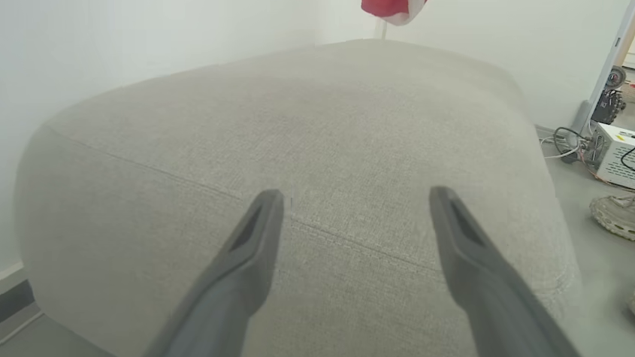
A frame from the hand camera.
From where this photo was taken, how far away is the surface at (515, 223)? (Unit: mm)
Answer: 281 millimetres
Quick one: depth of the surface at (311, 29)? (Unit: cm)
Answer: 116.7 centimetres
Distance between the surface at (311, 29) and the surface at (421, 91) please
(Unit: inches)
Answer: 29.7 inches
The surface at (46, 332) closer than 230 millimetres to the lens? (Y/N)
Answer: N
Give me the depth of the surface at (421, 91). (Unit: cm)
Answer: 52.0 centimetres
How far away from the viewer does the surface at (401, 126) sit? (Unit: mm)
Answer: 395 millimetres
